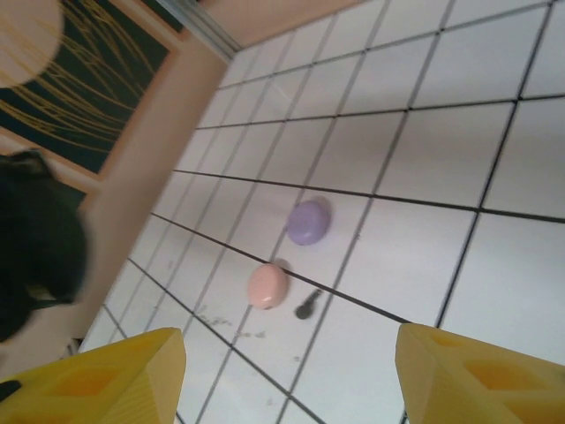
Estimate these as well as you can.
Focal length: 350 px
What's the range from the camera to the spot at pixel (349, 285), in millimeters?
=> approximately 317 millimeters
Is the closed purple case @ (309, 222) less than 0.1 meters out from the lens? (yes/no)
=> no
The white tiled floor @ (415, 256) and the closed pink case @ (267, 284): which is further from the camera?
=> the closed pink case
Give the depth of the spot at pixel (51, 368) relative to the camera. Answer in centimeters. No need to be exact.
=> approximately 7 centimeters
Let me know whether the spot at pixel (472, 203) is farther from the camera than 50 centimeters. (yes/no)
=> no
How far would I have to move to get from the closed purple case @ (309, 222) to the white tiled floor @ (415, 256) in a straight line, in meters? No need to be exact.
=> approximately 0.11 meters
